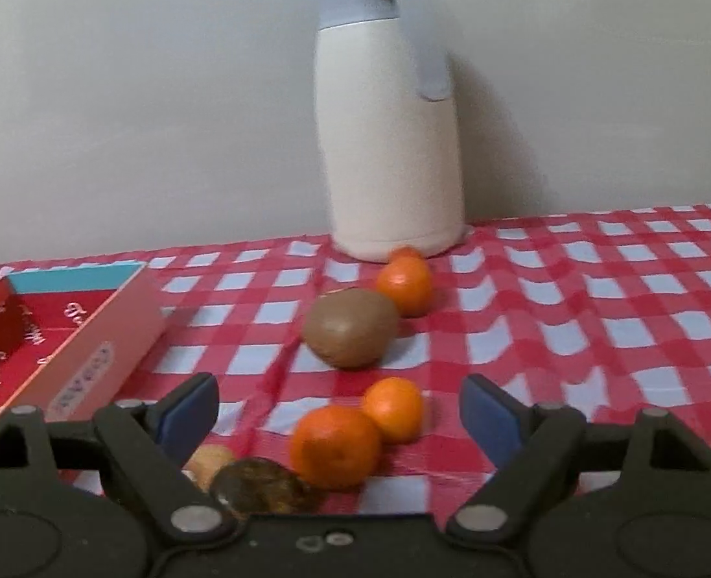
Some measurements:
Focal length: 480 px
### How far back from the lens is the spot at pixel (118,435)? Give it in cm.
7.7 cm

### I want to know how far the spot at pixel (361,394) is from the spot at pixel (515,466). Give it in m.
0.203 m

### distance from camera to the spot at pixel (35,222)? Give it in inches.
24.2 in

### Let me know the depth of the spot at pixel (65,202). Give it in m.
0.594 m

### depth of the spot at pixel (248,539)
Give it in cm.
5.5 cm

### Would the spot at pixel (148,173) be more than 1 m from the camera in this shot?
nope

